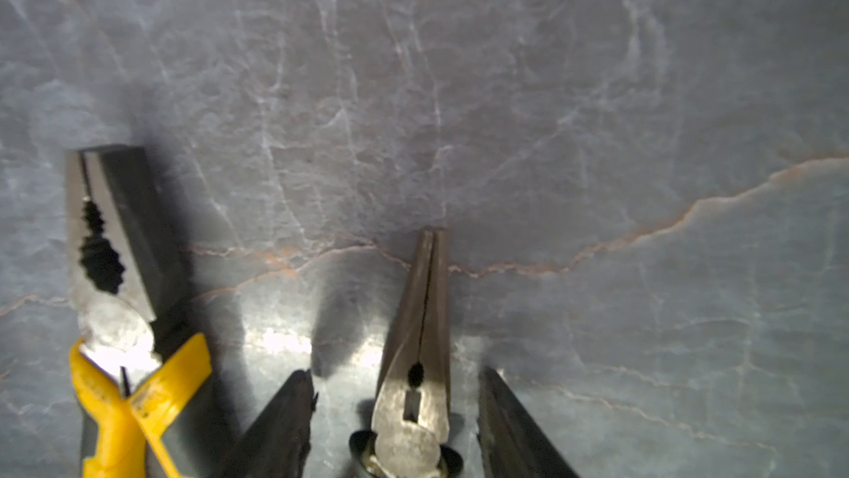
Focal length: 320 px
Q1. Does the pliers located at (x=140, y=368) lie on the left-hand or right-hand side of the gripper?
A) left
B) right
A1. A) left

